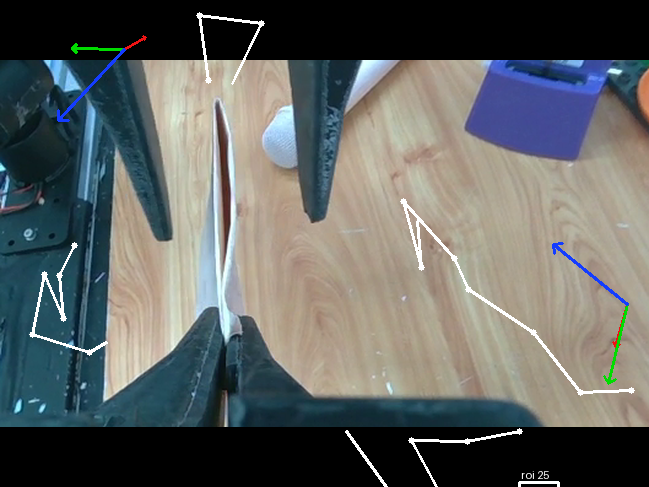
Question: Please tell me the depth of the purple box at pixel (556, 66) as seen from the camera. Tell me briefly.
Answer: Approximately 425 mm.

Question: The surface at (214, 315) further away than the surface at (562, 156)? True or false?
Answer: false

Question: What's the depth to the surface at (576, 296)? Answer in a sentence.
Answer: It's about 404 mm away.

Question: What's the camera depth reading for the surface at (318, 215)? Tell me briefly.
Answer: 167 mm from the camera.

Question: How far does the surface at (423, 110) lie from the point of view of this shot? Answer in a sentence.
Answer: The camera is 505 mm from the surface at (423, 110).

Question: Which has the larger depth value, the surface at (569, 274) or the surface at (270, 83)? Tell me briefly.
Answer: Farther: the surface at (270, 83)

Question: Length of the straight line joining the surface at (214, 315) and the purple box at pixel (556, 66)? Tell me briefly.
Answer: Close to 384 mm.

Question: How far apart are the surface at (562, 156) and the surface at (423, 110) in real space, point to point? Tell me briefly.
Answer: Roughly 122 mm in a straight line.

